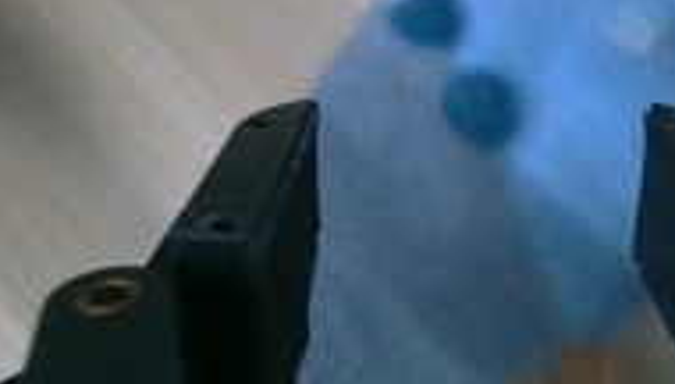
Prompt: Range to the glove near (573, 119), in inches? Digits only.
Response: 5.3

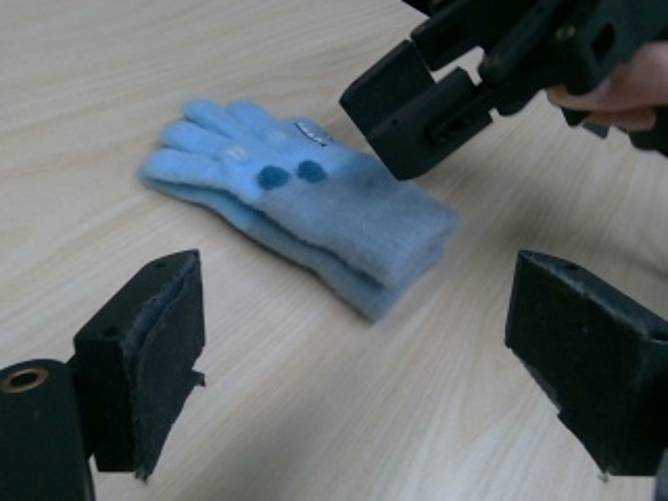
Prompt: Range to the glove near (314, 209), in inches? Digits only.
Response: 7.1

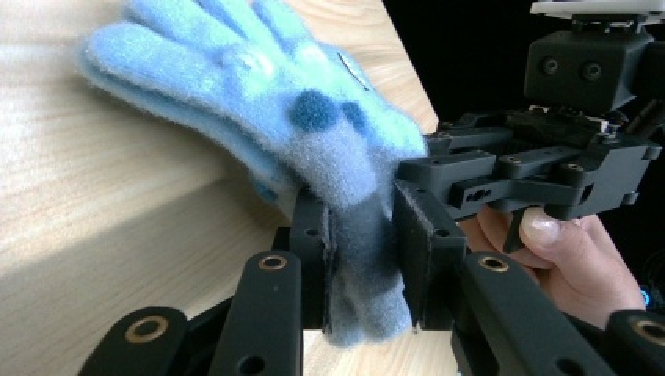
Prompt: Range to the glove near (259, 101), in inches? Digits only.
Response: 3.3

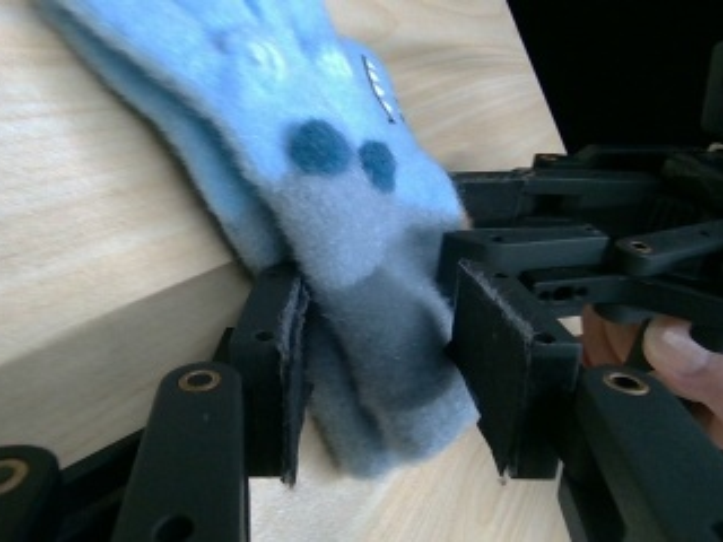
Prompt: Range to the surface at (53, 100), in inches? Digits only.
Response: 3.3

